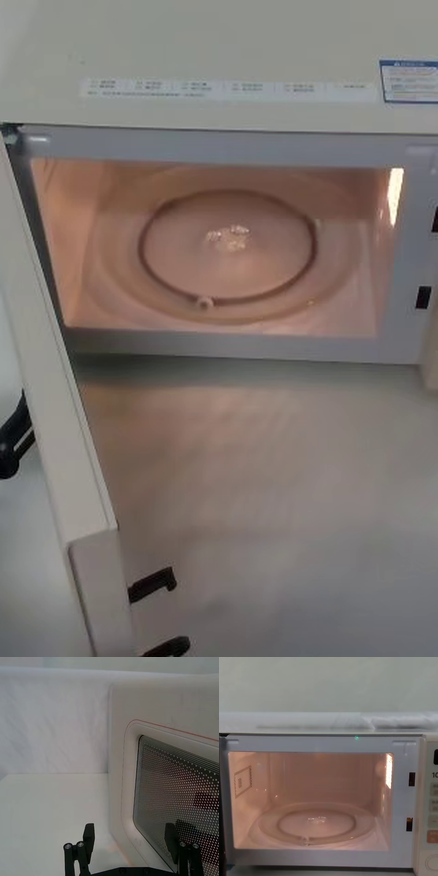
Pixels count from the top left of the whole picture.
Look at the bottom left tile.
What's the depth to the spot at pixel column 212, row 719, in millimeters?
112 millimeters.
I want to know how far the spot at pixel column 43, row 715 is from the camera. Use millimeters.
502 millimeters.
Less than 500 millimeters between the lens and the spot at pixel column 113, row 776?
Yes.
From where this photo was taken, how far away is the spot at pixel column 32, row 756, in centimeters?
54.9 centimeters.
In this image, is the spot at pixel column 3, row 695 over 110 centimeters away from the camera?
No.
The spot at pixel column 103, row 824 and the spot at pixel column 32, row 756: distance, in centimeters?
31.9 centimeters.
